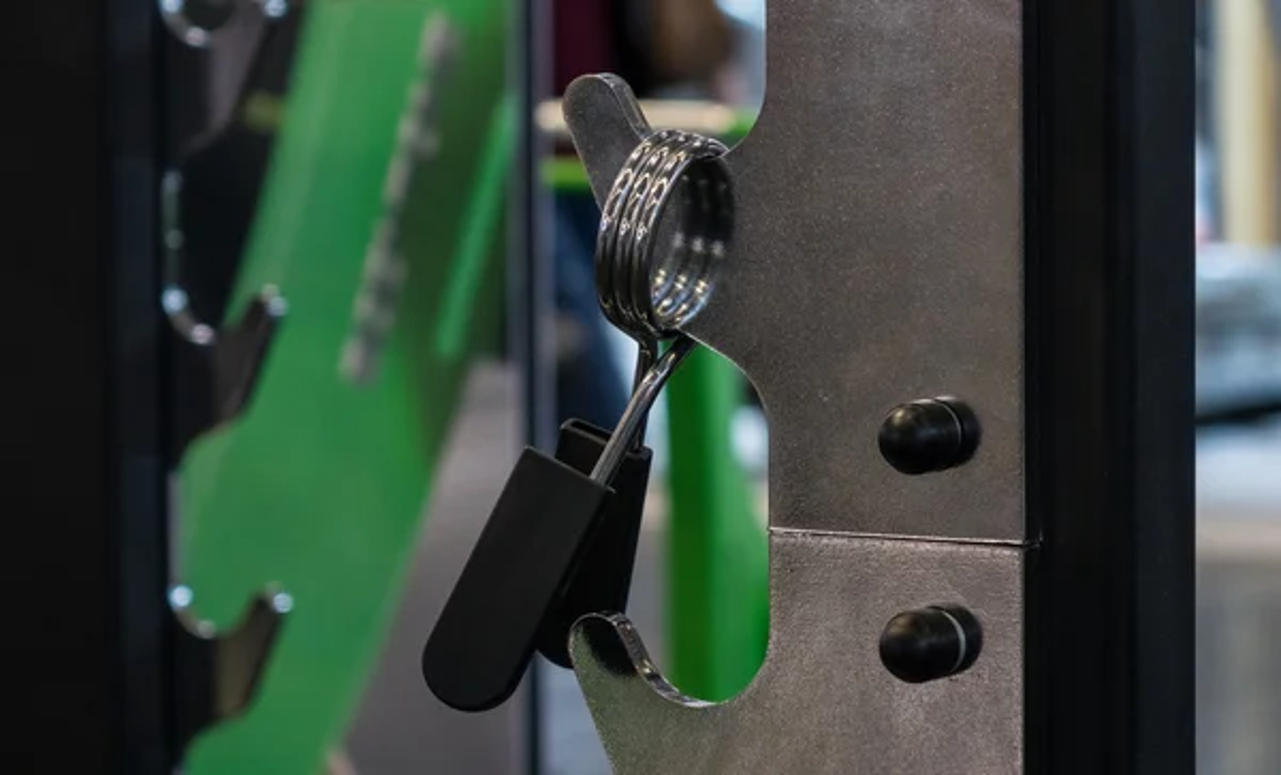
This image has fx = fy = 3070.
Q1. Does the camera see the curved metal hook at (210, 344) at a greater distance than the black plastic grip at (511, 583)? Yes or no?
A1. Yes.

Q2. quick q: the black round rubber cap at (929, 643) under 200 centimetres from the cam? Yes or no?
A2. Yes.

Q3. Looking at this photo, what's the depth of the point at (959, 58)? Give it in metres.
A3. 0.854 metres.

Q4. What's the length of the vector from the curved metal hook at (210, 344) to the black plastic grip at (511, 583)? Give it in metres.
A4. 0.368 metres.

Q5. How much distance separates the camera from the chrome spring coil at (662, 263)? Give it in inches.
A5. 35.0 inches.

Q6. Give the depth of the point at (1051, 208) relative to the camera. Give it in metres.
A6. 0.854 metres.

